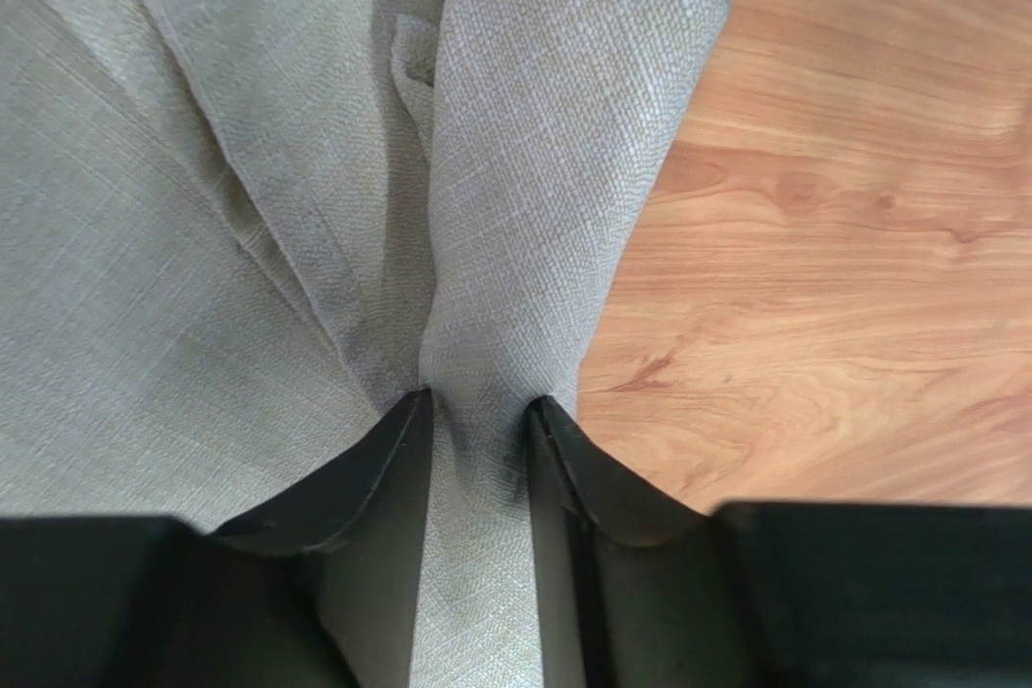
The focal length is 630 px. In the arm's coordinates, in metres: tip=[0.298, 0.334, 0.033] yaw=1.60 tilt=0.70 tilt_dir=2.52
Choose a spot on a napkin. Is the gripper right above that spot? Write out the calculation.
Napkin: pixel (83, 279)
Spot straight below the gripper: (475, 408)
Error right in the image ≈ -0.076 m
Error up in the image ≈ 0.037 m
Image right, in the arm's axes = (cos(yaw), sin(yaw)) = (cos(1.60), sin(1.60)) = (-0.029, 1.000)
Image up, in the arm's axes = (-sin(yaw), cos(yaw)) = (-1.000, -0.029)
Move = error right × image right + error up × image up = -0.076 × (-0.029, 1.000) + 0.037 × (-1.000, -0.029) = (-0.035, -0.077) m
Goal = tip + move = (0.298, 0.334) + (-0.035, -0.077) = (0.263, 0.257) m
Distance to move = √((-0.035)² + (-0.077)²) = 0.085 m
Lined up (within 0.02 m)? 0.085 ≥ 0.02, so no
